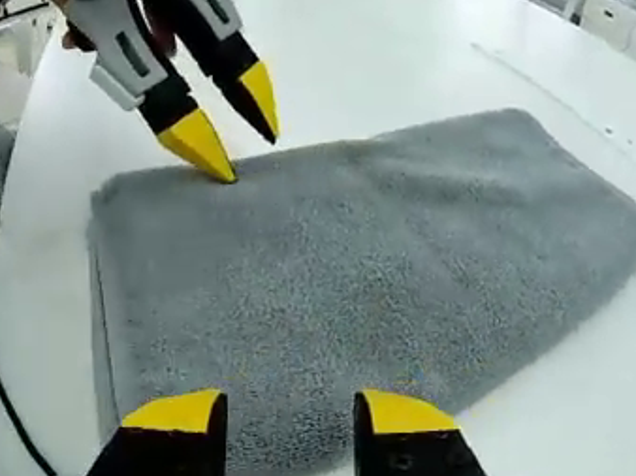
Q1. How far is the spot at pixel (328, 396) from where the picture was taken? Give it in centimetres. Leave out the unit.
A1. 15.4

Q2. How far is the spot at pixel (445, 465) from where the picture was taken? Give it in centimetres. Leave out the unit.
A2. 7.0

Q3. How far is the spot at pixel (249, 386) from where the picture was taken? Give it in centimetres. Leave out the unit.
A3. 15.3

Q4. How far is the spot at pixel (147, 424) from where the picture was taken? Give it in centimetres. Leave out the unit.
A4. 8.4

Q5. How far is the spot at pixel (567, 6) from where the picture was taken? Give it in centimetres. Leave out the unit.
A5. 196.4

